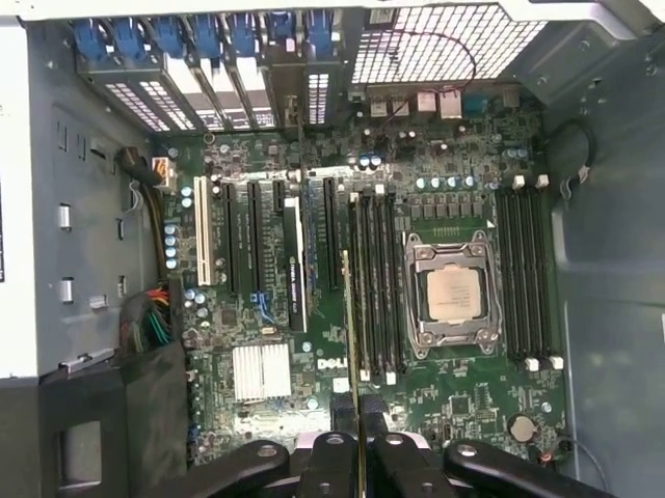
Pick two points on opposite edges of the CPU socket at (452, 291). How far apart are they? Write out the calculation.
Actual span ≈ 8.2 cm
Edge pixels: (450, 244), (455, 345)
Span in the image = √((455 − 450)² + (345 − 244)²) = 101 px
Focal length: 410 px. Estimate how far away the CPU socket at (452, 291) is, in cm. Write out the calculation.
Depth = focal length × actual span ÷ span in the image = 410 × 8.2 ÷ 101 = 33.3 cm
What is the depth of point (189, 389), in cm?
32.7
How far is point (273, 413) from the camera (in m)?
0.33
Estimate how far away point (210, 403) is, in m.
0.33
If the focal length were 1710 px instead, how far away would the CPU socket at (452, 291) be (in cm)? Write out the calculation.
Depth = focal length × actual span ÷ span in the image = 1710 × 8.2 ÷ 101 = 138.8 cm
